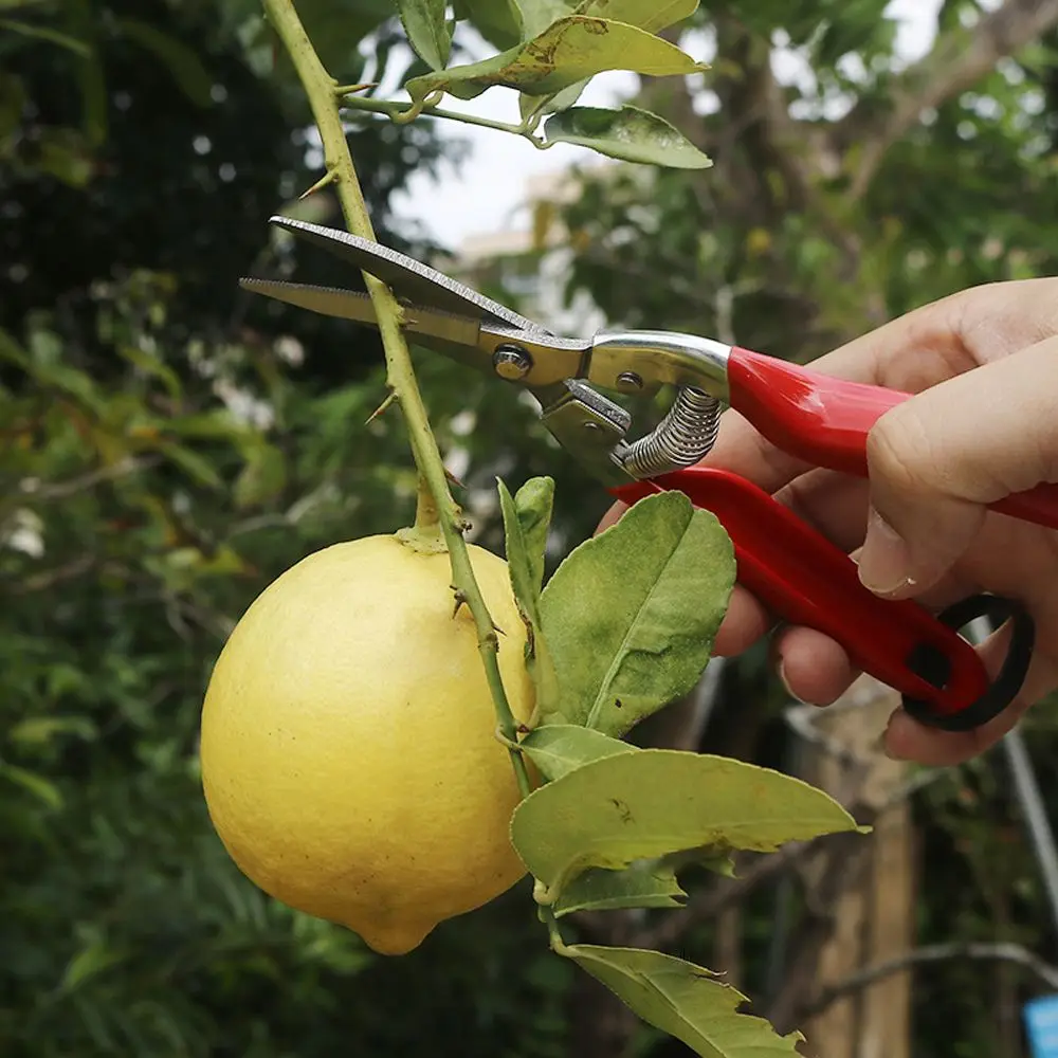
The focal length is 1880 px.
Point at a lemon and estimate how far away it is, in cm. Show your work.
Location: (366, 740)
Endpoints: (363, 540), (376, 949)
Size in the image = √((376 − 363)² + (949 − 540)²) = 409 px
True size ≈ 7.5 cm
Distance from the camera = focal length × true size / size in the image = 1880 × 7.5 / 409 = 34.5 cm
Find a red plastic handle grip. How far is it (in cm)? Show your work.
Location: (827, 590)
Endpoints: (662, 476), (977, 698)
Size in the image = √((977 − 662)² + (698 − 476)²) = 385 px
True size ≈ 9.6 cm
Distance from the camera = focal length × true size / size in the image = 1880 × 9.6 / 385 = 46.9 cm
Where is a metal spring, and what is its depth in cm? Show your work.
Location: (676, 436)
Endpoints: (633, 475), (717, 400)
Size in the image = √((717 − 633)² + (475 − 400)²) = 113 px
True size ≈ 2.5 cm
Distance from the camera = focal length × true size / size in the image = 1880 × 2.5 / 113 = 41.6 cm
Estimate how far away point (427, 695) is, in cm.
34.1
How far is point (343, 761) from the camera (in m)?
0.338
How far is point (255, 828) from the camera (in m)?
0.350
